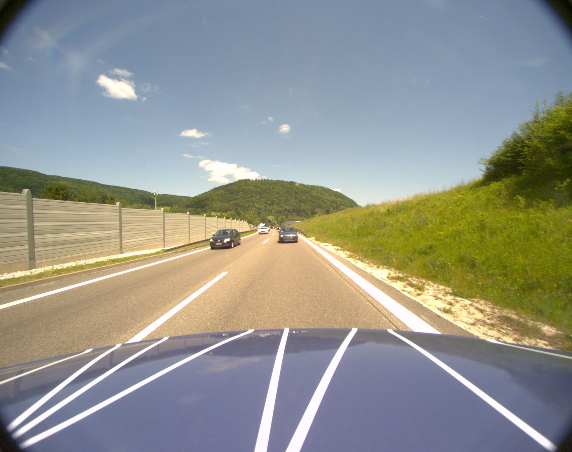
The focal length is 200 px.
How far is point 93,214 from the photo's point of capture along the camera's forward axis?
33.3 ft

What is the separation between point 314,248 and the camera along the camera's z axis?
46.5ft

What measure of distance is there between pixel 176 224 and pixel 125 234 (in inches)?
218

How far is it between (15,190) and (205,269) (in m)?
31.4

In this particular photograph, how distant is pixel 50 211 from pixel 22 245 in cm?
160

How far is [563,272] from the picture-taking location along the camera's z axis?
4290 mm

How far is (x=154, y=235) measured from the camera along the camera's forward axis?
14.6 meters

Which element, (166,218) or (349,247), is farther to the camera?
(166,218)

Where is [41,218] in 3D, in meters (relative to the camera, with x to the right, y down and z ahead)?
(-9.86, -0.39, 8.06)

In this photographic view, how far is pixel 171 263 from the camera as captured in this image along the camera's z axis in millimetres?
9967

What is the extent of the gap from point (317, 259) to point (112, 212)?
38.0 ft

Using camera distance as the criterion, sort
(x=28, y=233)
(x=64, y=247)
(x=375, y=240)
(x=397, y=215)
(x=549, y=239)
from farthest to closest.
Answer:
(x=397, y=215)
(x=375, y=240)
(x=64, y=247)
(x=28, y=233)
(x=549, y=239)

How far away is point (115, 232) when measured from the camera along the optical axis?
1144 cm

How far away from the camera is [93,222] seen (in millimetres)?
10169

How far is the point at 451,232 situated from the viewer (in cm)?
930

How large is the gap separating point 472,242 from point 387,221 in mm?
9169

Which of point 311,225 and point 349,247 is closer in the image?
point 349,247

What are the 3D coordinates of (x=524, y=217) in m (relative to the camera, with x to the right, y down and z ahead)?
(8.94, -0.41, 7.56)

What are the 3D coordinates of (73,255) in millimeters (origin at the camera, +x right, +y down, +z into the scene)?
(-9844, 1228, 9249)

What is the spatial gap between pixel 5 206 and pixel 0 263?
77.9 inches

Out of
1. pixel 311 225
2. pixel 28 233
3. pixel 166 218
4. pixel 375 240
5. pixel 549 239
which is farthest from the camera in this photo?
pixel 311 225

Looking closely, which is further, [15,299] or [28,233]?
[28,233]

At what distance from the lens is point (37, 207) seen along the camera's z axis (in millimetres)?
7915
